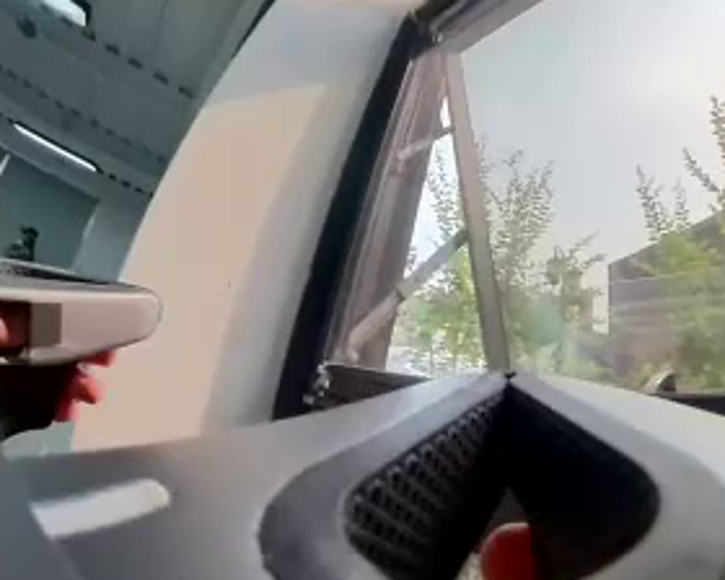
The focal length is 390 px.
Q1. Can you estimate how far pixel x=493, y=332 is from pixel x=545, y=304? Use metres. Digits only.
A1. 0.125

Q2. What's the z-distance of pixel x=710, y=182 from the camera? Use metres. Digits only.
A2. 0.372

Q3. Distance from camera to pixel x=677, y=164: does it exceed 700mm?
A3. nope

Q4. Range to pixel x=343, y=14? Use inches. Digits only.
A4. 25.1

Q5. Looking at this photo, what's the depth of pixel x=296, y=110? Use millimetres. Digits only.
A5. 594

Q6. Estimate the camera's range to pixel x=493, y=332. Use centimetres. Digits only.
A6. 73.5

